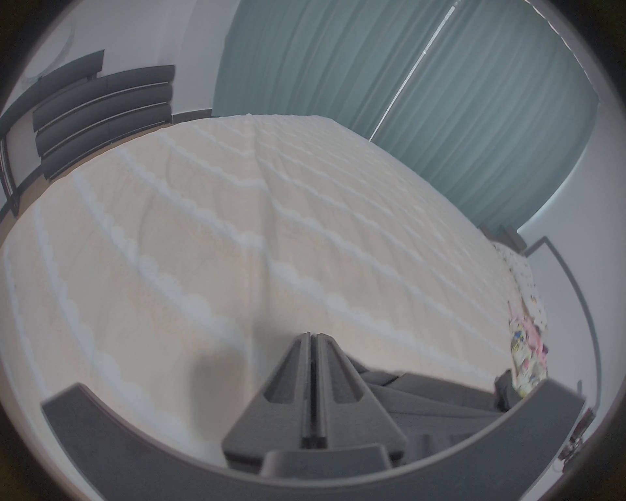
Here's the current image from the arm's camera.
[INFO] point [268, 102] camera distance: 121.1 cm
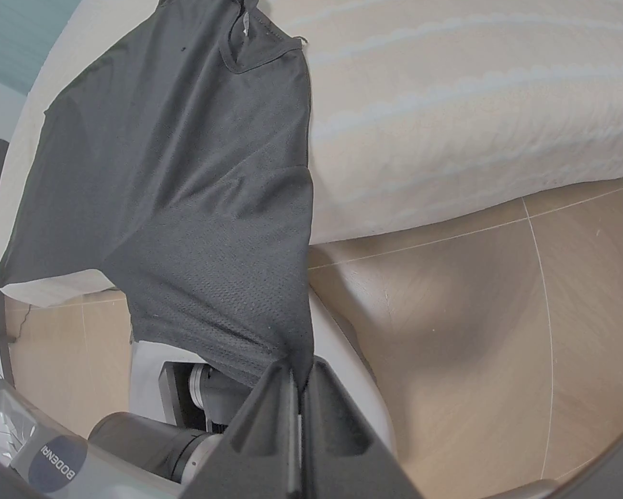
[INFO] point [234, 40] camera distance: 21.7 cm
